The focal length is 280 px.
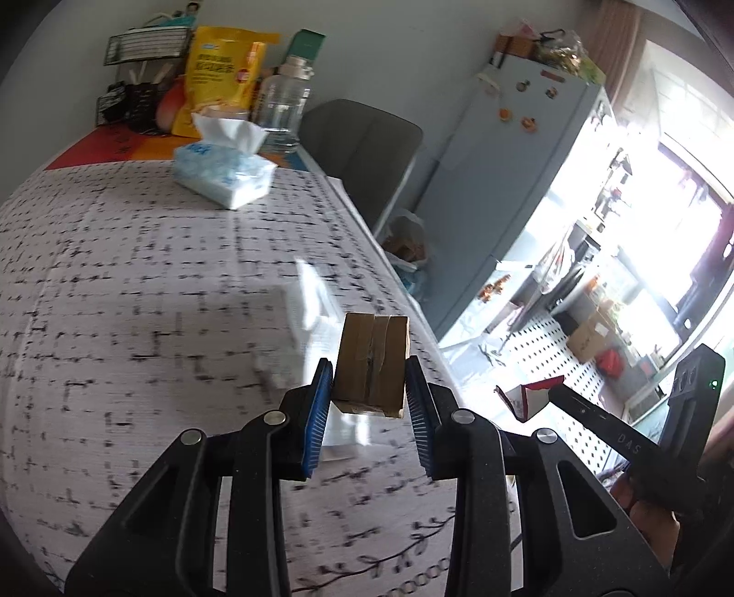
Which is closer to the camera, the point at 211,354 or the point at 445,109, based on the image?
the point at 211,354

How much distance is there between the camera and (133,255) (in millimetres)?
212

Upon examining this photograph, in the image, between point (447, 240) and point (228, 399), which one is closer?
point (228, 399)

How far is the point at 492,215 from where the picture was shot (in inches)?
39.92

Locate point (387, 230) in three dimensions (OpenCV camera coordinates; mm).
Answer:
(96, -290, 1257)

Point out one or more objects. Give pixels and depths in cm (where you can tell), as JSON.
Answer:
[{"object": "wire rack", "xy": [147, 44]}, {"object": "tissue pack", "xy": [222, 172], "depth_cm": 30.7}, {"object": "yellow snack bag", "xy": [220, 77], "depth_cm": 42.9}, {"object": "clear jar", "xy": [282, 112]}]

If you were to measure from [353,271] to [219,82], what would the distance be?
21.81 inches

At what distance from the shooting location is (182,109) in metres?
0.439

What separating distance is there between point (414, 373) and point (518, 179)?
1.069m

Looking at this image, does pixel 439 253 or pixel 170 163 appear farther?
pixel 439 253

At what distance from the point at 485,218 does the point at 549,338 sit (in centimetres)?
161.4

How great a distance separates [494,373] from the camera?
56.42 inches

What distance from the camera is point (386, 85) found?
0.851 meters

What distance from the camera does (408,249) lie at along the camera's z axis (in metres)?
1.255

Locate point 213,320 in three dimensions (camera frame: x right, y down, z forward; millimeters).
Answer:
(-126, 21, 208)

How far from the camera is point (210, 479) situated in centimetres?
5.6

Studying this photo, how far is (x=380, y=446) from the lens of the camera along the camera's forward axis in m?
0.187

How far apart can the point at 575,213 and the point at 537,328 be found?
118.0cm
